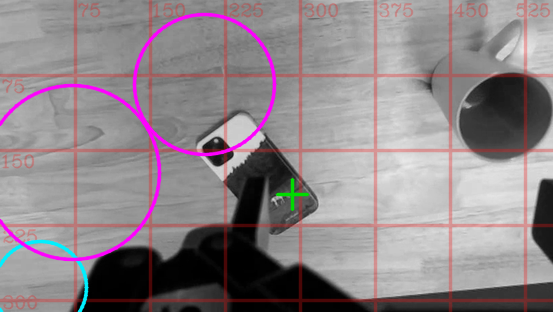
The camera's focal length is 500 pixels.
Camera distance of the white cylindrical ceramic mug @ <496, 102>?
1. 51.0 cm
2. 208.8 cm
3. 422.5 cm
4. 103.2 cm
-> 1
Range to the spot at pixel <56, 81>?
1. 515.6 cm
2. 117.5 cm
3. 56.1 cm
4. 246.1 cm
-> 3
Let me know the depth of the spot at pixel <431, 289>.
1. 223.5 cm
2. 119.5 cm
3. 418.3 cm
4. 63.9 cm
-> 4
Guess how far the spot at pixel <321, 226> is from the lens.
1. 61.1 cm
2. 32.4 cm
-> 1
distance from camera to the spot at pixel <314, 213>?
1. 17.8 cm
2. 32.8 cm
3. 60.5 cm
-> 3
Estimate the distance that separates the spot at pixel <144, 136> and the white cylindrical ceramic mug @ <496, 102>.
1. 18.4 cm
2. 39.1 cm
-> 2
